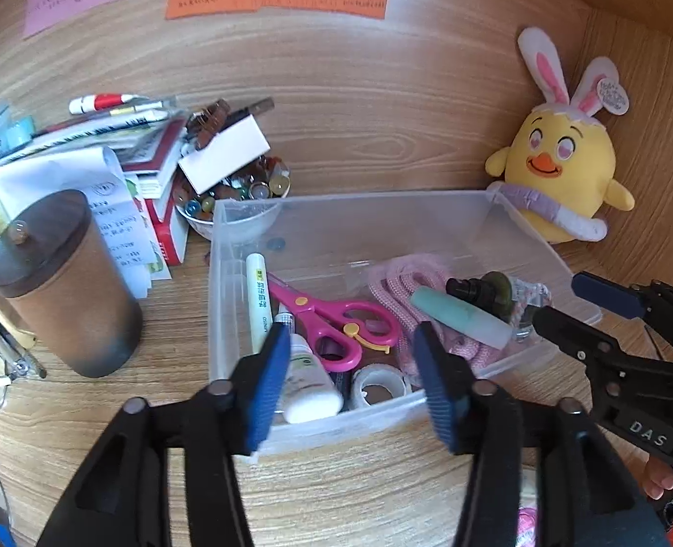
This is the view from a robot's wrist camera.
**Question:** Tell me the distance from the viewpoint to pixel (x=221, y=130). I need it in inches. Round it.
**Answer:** Around 8 in.

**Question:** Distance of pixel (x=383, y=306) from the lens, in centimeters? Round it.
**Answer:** It's 21 cm away.

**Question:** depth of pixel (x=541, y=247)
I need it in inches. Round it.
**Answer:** Estimated at 9 in.

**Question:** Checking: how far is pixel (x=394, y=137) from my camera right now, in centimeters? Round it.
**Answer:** That's 33 cm.

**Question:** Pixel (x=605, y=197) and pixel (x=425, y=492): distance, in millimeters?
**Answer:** Looks like 357 mm.

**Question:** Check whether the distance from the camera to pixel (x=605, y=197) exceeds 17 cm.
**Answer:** Yes.

